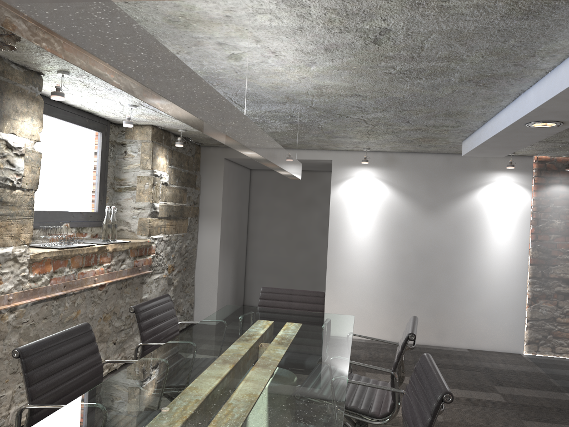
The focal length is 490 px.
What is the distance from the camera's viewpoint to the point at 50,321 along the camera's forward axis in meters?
3.20

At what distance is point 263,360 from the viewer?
2.25 metres

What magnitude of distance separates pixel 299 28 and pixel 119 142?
3077mm

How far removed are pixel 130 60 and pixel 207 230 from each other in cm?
505

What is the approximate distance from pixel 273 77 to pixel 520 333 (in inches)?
166

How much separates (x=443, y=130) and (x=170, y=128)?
2.53 m

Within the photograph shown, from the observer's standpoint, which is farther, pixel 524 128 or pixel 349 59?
pixel 524 128

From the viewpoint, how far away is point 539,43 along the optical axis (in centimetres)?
207

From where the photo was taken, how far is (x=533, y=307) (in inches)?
202

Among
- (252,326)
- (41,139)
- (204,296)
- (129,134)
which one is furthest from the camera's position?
(204,296)

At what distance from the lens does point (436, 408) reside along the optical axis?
1.58 metres

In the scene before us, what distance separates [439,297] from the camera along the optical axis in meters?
5.49

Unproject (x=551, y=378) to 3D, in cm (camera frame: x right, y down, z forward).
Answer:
(245, 151, 453)

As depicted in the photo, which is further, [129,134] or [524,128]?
[129,134]

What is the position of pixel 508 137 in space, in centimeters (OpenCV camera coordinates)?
(160, -55, 352)

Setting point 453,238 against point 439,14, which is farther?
point 453,238

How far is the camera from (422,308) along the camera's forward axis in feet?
18.1

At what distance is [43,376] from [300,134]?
3359 millimetres

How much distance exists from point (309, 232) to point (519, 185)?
286cm

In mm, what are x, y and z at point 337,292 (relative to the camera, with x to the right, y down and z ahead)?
(605, 912, 5676)

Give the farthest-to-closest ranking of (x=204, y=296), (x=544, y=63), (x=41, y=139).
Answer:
(x=204, y=296), (x=41, y=139), (x=544, y=63)

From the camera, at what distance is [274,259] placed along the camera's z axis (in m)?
7.19

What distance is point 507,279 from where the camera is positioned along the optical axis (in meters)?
5.38
